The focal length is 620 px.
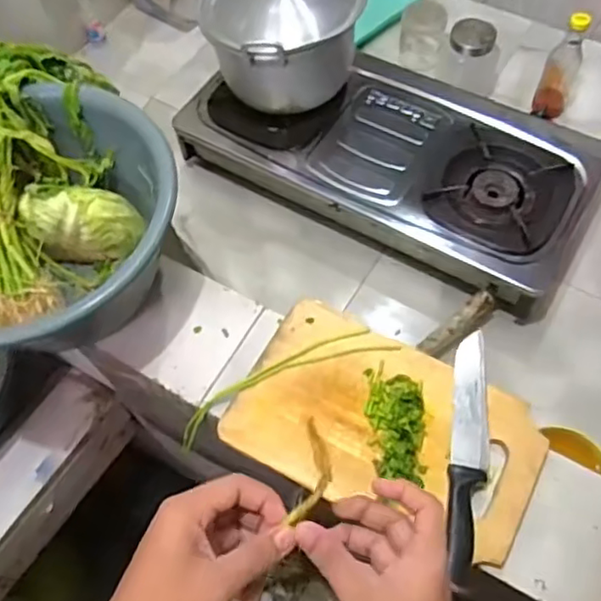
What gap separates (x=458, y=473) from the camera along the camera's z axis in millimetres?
573

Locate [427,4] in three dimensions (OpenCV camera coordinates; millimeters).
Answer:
(257, -598, 1248)

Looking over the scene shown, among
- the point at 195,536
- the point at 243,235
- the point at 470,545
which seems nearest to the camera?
the point at 195,536

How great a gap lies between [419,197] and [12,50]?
616mm

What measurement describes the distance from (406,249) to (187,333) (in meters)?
0.47

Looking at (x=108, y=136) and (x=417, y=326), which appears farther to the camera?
(x=417, y=326)

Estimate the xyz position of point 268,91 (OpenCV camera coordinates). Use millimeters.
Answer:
(-54, -353, 1042)

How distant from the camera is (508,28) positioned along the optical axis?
1309 millimetres

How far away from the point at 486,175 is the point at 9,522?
2.794ft

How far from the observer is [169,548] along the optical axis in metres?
0.35

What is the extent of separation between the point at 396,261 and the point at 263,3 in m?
0.47

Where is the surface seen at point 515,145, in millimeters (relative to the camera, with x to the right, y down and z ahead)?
(350, -252, 1004)

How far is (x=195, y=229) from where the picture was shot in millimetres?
1139

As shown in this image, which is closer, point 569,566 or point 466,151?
point 569,566

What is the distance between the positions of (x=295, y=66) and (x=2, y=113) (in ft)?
1.69

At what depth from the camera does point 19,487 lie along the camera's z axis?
0.79m

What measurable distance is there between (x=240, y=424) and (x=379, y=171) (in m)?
0.57

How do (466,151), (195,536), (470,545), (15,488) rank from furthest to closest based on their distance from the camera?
(466,151), (15,488), (470,545), (195,536)

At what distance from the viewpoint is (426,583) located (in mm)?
359

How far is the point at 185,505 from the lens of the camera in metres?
0.36

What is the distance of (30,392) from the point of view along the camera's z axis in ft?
2.73

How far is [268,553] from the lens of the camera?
36.4cm

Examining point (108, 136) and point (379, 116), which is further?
point (379, 116)
